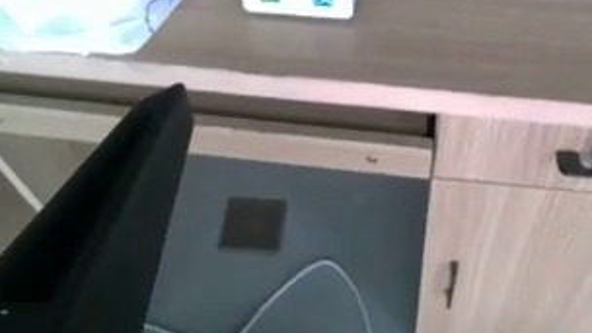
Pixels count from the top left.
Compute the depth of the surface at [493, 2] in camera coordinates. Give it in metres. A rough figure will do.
0.54 m, roughly.
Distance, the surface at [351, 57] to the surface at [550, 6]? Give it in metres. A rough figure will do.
Around 0.19 m, point to point.
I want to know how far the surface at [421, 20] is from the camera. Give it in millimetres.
Depth: 534 mm.
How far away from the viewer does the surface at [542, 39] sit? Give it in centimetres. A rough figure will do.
52 cm, roughly.
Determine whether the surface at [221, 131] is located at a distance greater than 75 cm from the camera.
Nope.
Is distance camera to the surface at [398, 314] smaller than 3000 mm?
Yep.
